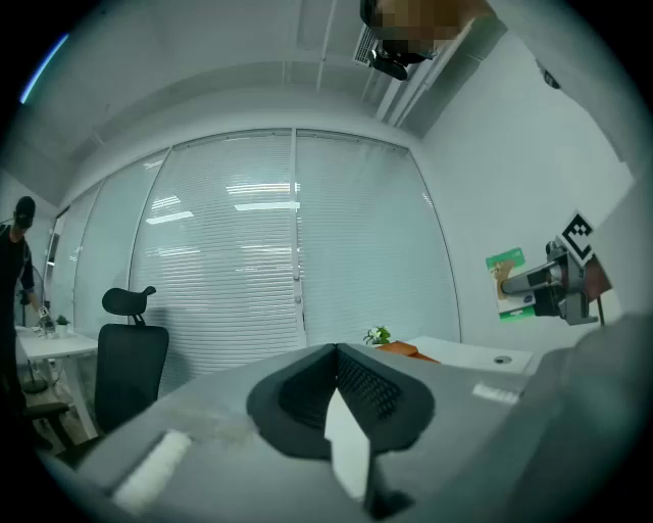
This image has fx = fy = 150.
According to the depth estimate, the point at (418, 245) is 36.0in from the camera.
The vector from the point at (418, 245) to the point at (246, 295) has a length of 41.0in.
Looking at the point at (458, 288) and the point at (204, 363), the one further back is the point at (458, 288).
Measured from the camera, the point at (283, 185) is 32.4in away.
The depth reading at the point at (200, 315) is 24.1in.
